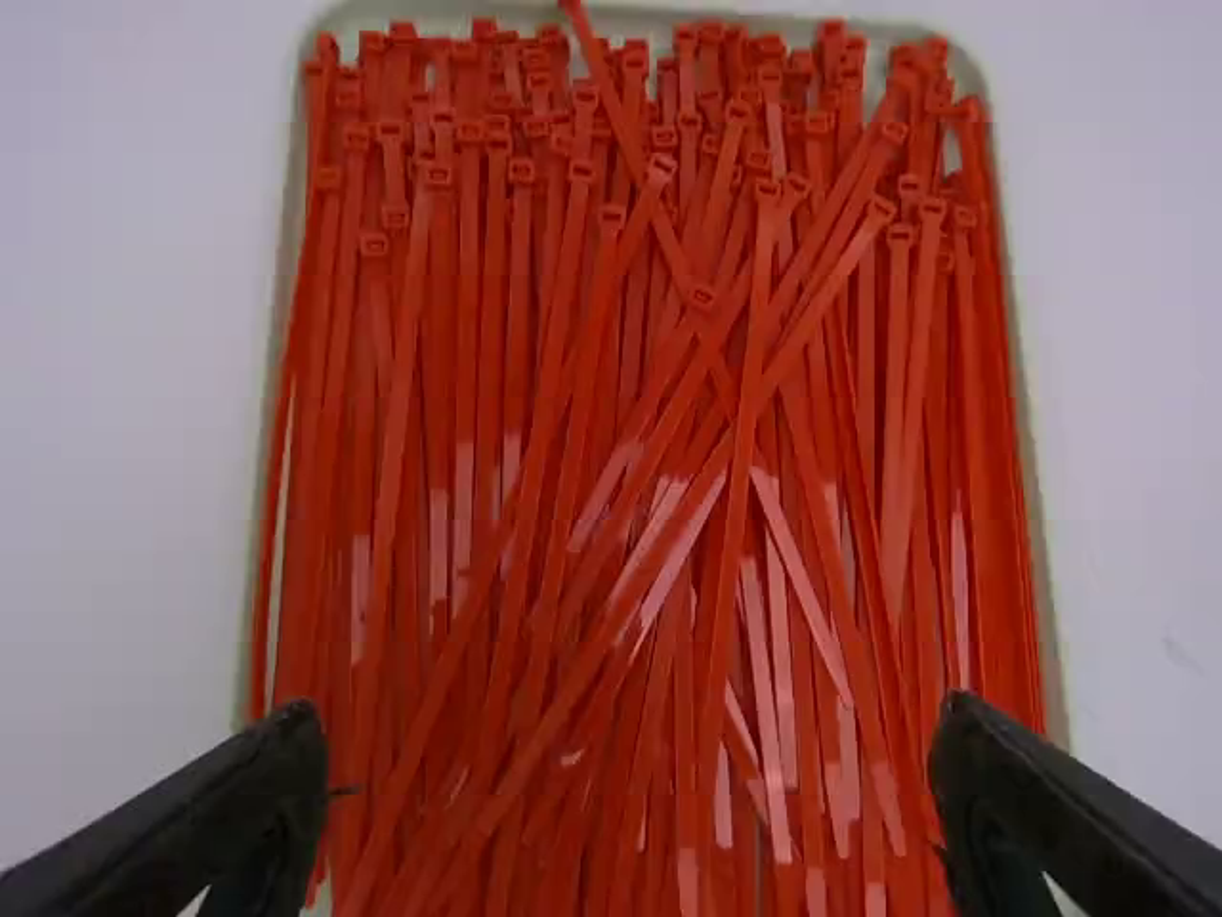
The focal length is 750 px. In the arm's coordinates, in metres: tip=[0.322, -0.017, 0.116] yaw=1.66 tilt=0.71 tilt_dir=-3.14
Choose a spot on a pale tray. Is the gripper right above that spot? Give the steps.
Pale tray: at (1054, 673)
Where the gripper would land: (598, 691)
Error right in the picture ≈ 0.153 m
Error up in the picture ≈ 0.002 m
Picture right, in the arm's axes = (cos(yaw), sin(yaw)) = (cos(1.66), sin(1.66)) = (-0.089, 0.996)
Picture up, in the arm's axes = (-sin(yaw), cos(yaw)) = (-0.996, -0.089)
Move = error right × picture right + error up × picture up = 0.153 × (-0.089, 0.996) + 0.002 × (-0.996, -0.089) = (-0.016, 0.152) m
Goal = tip + move = (0.322, -0.017) + (-0.016, 0.152) = (0.306, 0.135) m
Length of the move = √((-0.016)² + 0.152²) = 0.153 m
Lined up (within 0.02 m)? 0.153 ≥ 0.02, so no
